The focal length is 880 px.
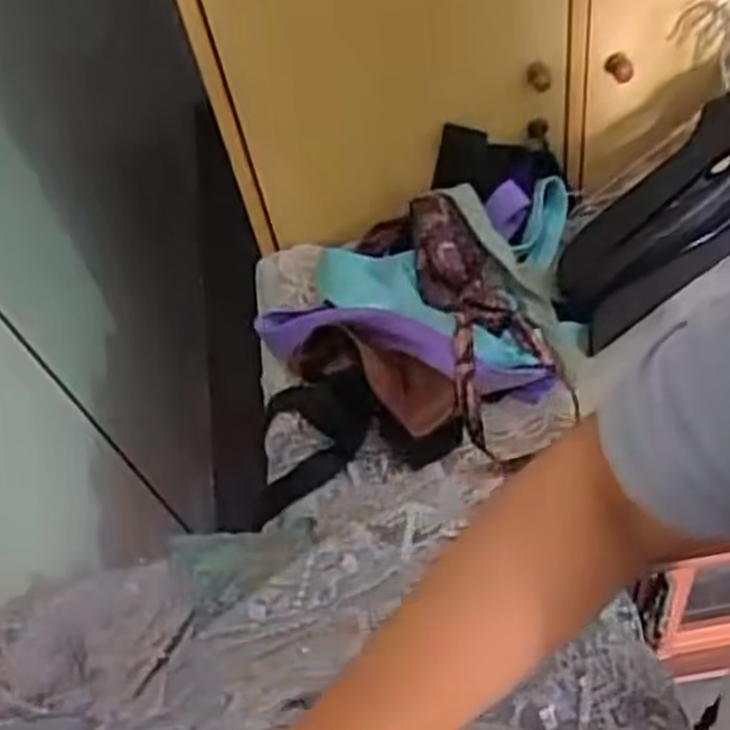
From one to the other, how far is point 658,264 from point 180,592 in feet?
1.830

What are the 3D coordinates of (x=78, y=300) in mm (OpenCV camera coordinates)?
(-368, -74, 1228)

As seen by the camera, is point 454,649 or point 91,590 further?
point 91,590

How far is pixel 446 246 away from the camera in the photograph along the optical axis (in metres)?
0.956

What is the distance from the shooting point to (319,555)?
598 millimetres

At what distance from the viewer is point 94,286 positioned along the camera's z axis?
4.067 feet

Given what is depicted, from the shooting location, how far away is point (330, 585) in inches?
22.41

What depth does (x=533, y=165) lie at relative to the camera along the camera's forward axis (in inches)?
38.62

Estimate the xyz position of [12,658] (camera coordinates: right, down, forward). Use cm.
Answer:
(-26.2, 22.1, 65.7)

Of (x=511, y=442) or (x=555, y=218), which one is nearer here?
(x=511, y=442)

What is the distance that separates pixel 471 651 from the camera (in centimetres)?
35.1

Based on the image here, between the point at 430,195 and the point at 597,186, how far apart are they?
201 millimetres

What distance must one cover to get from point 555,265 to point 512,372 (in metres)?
0.192

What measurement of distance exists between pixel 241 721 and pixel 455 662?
143mm

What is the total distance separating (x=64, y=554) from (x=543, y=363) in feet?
1.715

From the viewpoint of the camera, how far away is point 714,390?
32.1 cm

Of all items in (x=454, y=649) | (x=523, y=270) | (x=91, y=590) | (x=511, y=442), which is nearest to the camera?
(x=454, y=649)

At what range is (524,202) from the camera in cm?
96.8

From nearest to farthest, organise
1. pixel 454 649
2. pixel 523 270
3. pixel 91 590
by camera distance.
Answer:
1. pixel 454 649
2. pixel 91 590
3. pixel 523 270

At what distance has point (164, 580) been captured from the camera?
673 mm

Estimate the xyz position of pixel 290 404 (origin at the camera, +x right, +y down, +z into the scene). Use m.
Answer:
(-0.073, 0.044, 0.903)

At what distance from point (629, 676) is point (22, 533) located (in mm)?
629

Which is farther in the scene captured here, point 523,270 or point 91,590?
point 523,270
